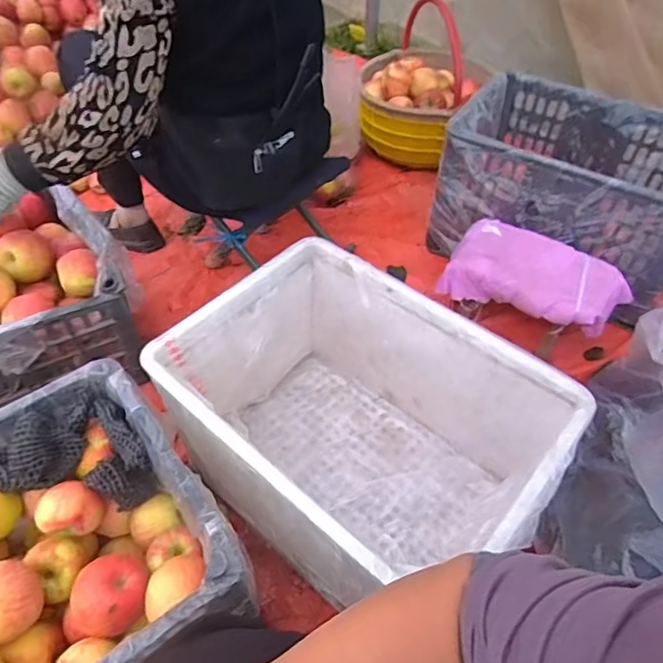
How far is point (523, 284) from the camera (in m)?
0.92
